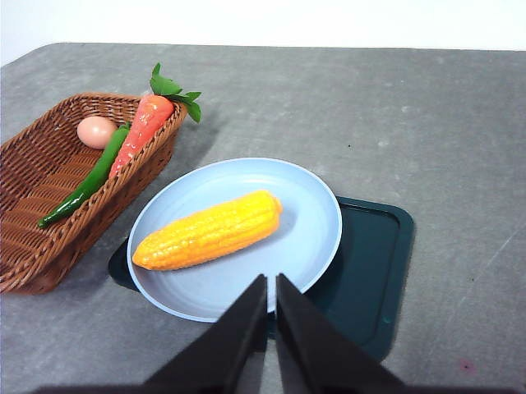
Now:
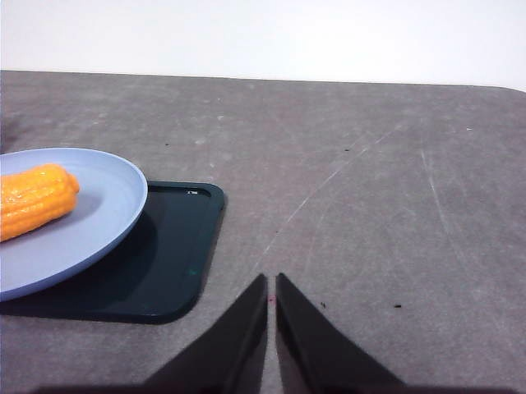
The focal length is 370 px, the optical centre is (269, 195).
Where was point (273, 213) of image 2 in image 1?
[468, 253]
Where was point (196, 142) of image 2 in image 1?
[380, 144]
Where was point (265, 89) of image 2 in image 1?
[458, 65]
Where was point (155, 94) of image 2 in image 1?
[334, 75]
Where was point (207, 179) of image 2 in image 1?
[393, 196]
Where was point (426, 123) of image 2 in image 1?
out of view
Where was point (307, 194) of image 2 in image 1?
[511, 231]
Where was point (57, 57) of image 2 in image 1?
[242, 31]
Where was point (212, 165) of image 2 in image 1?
[397, 177]
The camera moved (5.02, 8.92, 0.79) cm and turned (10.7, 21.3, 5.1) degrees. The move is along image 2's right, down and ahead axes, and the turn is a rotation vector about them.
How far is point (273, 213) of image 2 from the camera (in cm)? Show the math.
In image 1: (468, 253)
Lens distortion: small
With the camera's turn undone = (468, 253) rotated by (-10.7, -21.3, -5.1) degrees = (325, 305)
Parallax in y = 305 - 213 = 92 px
Pixels from centre = 305 - 195 = 110 px
Depth = (focal length * move down - pixels from centre * move ahead) / parallax = (370 * 8.92 - 110 * 0.79) / 92 = (3300.4 - 86.9) / 92 = 3213.5 / 92 = 34.9 cm
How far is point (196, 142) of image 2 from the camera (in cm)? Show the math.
In image 1: (380, 144)
Lens distortion: small
With the camera's turn undone = (380, 144) rotated by (-10.7, -21.3, -5.1) degrees = (237, 212)
Parallax in y = 212 - 142 = 70 px
Pixels from centre = 212 - 195 = 17 px
Depth = (focal length * move down - pixels from centre * move ahead) / parallax = (370 * 8.92 - 17 * 0.79) / 70 = (3300.4 - 13.43) / 70 = 3286.97 / 70 = 47.0 cm
